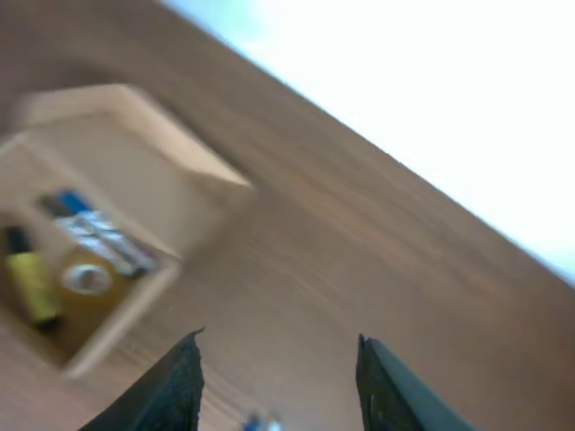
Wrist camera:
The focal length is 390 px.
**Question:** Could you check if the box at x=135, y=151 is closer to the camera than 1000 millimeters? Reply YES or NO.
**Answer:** YES.

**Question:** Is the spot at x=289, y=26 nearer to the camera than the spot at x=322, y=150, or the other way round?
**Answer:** spot at x=289, y=26

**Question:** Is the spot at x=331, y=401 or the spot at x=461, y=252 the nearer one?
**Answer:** spot at x=331, y=401

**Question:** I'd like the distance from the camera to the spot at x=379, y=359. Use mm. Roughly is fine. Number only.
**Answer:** 78

